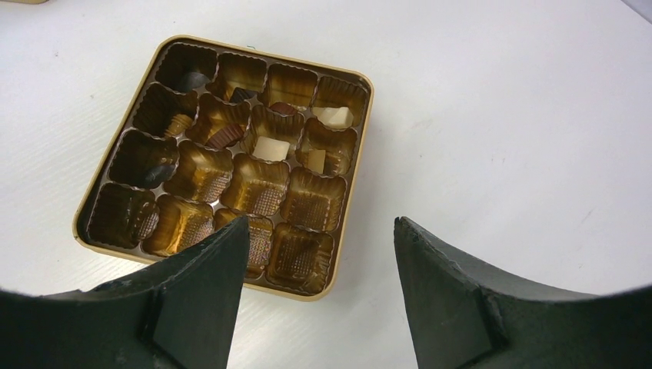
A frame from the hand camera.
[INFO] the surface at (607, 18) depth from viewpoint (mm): 377
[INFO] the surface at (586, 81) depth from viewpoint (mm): 348
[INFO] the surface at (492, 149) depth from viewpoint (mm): 317
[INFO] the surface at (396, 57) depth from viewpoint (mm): 346
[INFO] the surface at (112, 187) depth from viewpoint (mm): 237
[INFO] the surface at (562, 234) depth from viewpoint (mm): 293
